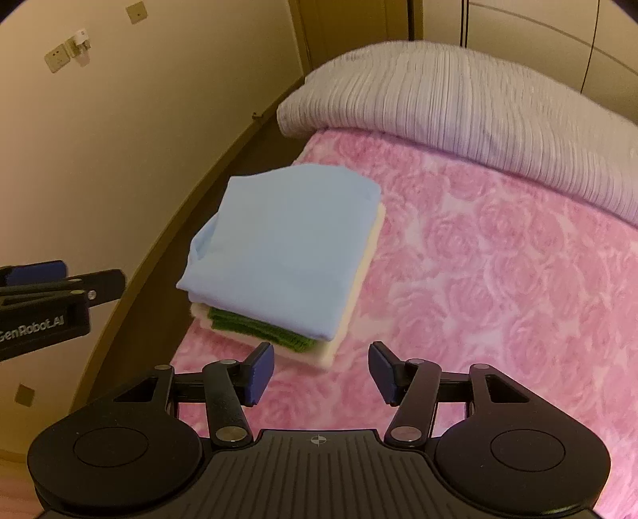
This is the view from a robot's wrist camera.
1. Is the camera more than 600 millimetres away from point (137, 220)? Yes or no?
Yes
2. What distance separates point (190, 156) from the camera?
Approximately 128.1 centimetres.
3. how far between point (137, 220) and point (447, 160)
Somewhere around 119.8 centimetres.
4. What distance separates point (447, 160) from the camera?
61.6 centimetres, roughly.
